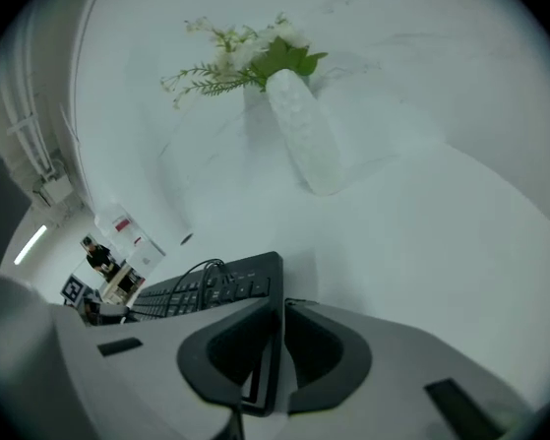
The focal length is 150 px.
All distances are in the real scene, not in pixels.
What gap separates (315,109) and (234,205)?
360 millimetres

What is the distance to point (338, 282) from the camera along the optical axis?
12.5 centimetres

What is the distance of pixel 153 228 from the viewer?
93.8 cm

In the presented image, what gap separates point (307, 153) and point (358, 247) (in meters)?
0.14

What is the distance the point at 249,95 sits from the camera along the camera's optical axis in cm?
26.0

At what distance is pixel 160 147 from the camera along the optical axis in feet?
1.40

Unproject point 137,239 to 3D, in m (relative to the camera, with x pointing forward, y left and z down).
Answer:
(1.117, 1.324, 0.175)

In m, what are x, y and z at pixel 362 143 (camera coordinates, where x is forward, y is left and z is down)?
(0.245, -0.167, -0.148)

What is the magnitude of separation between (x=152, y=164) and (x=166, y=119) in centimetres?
24.2

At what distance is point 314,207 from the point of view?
0.24 metres

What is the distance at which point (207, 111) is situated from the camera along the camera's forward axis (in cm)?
30.6

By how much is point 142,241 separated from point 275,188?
152.3cm

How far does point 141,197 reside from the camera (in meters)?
0.72

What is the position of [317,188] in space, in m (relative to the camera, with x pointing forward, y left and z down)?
(0.241, -0.070, -0.053)

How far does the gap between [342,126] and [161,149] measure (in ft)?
1.86

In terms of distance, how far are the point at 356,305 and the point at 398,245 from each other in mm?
71

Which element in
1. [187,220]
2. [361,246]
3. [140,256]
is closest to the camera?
[361,246]

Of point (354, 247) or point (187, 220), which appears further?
point (187, 220)

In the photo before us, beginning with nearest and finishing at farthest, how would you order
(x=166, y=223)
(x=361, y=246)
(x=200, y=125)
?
(x=361, y=246) < (x=200, y=125) < (x=166, y=223)

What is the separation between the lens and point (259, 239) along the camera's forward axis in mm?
251

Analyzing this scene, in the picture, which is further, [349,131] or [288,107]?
[349,131]

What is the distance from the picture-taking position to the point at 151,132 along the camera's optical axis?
399 millimetres

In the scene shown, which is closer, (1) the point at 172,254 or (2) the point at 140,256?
(1) the point at 172,254
